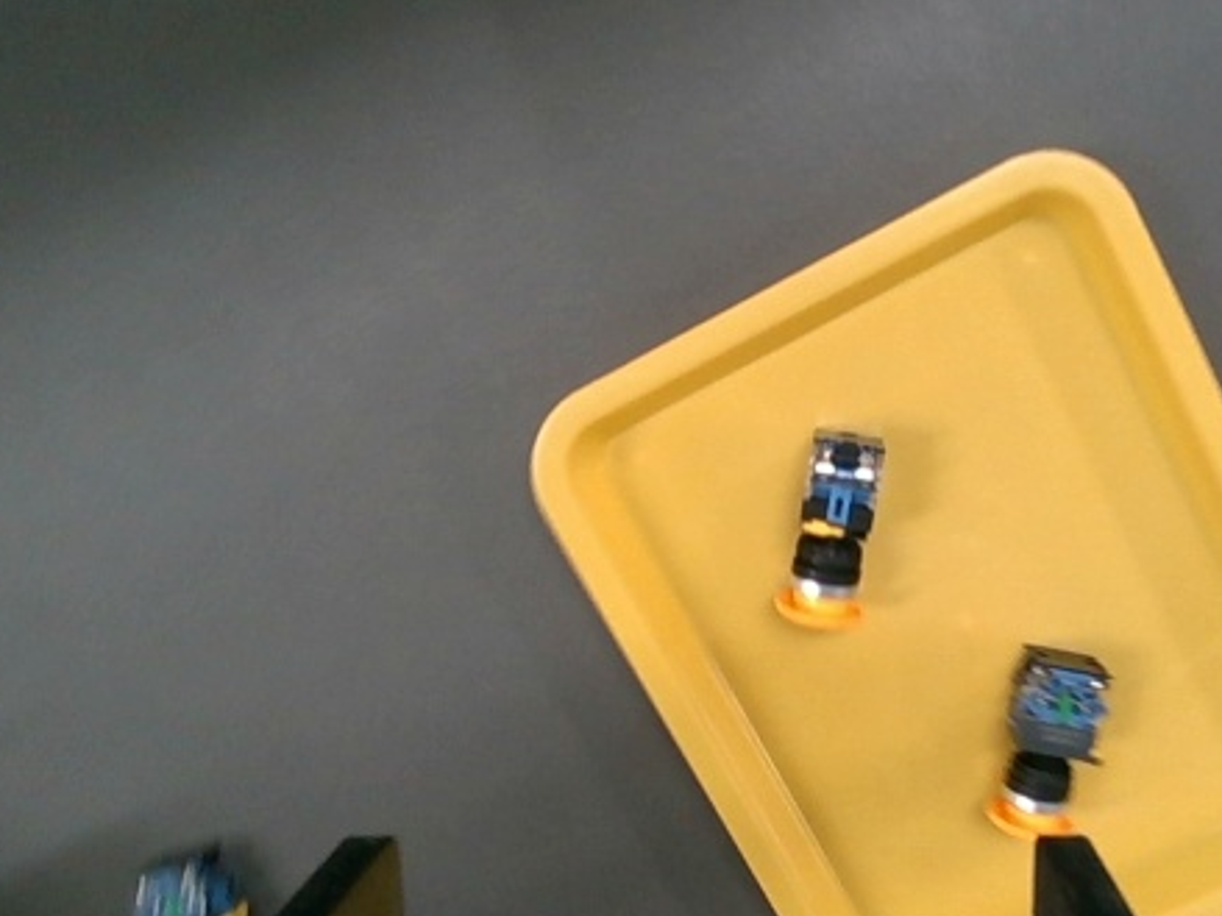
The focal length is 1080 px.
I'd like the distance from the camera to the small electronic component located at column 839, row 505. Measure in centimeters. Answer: It's about 43.3 centimetres away.
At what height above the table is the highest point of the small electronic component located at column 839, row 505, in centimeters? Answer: It reaches 4.3 centimetres.
